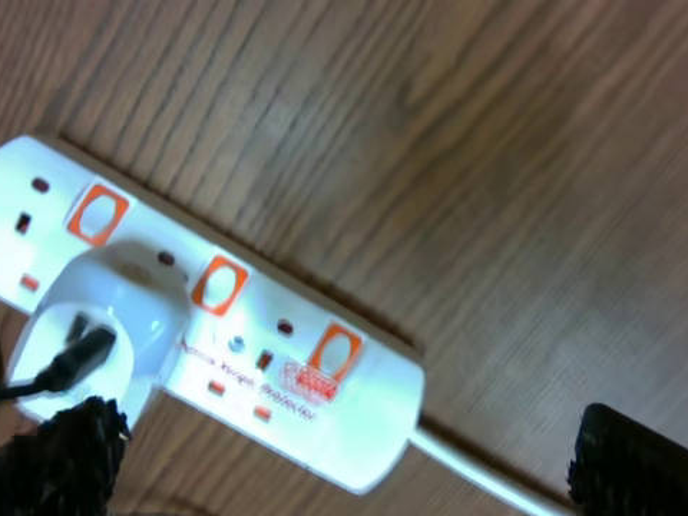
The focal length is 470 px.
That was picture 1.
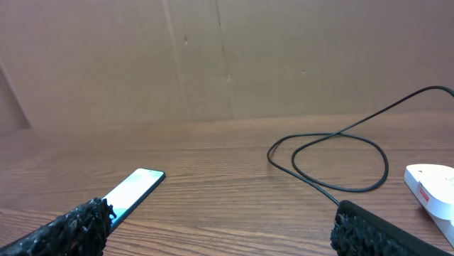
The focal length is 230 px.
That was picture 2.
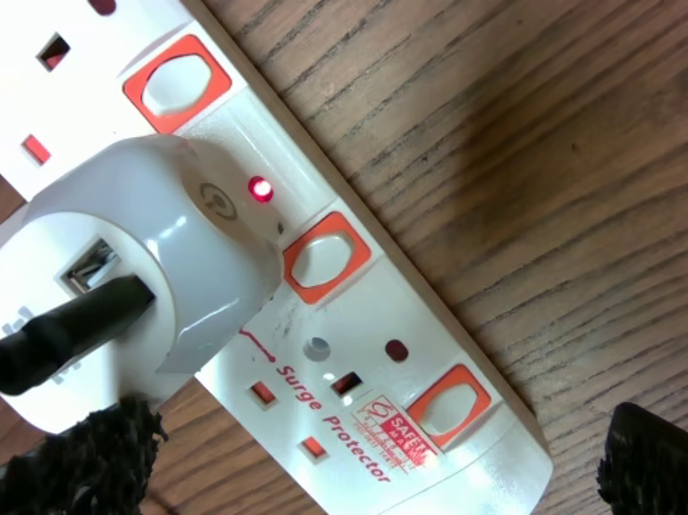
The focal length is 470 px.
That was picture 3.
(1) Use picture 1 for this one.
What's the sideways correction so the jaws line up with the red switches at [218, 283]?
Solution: 2.2 in left or so.
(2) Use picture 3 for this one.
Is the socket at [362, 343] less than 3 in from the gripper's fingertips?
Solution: yes
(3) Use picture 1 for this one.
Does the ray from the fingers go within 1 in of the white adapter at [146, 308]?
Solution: no
